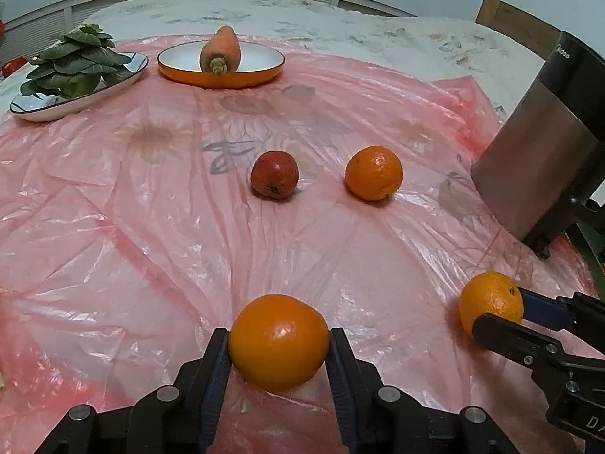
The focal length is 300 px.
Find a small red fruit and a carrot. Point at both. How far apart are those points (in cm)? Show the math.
Small red fruit: pixel (275, 171), depth ≈ 19.0 cm
Carrot: pixel (221, 54), depth ≈ 27.6 cm
Gap in the image plane ≈ 18.3 cm
Depth gap = 27.6 − 19.0 = 8.6 cm
Distance = √(gap in the image plane² + depth gap²) = √(18.3² + 8.6²) = 20.2 cm
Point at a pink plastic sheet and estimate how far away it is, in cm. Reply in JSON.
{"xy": [112, 232], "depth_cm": 15.6}
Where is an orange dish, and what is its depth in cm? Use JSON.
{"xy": [183, 60], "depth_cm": 32.7}
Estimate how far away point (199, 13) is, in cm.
59.1
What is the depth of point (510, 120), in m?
0.238
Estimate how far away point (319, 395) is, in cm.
12.7
